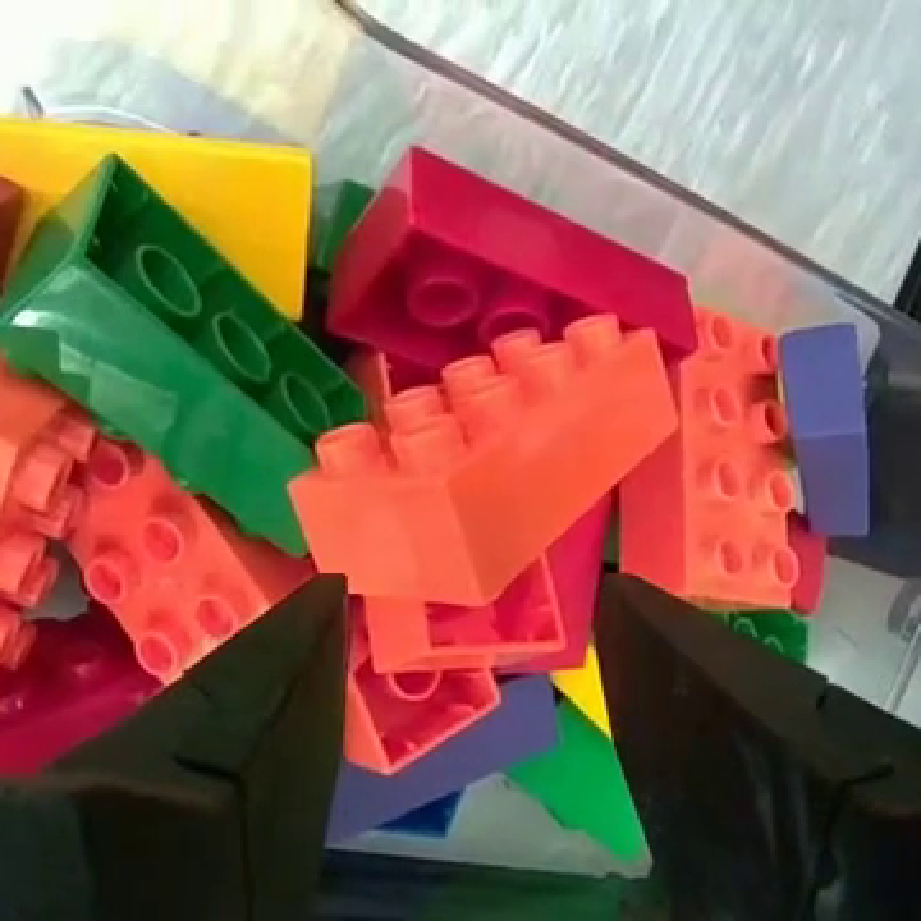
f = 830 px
### Scanning the photo from top to bottom, which of the yellow brick at (x=236, y=182) or the orange long brick at (x=441, y=500) would you reach first?
the yellow brick

### In the image, which direction should the orange long brick at (x=441, y=500) be nudged to increase its distance from the green block at (x=134, y=318), left or right?
right

### Would a person facing the camera need to reach to their left to get the yellow brick at (x=236, y=182)?
no

### If a scanner bar swept this photo starting at its right side, which would it pass over later, the yellow brick at (x=236, y=182) or the orange long brick at (x=441, y=500)?
the yellow brick

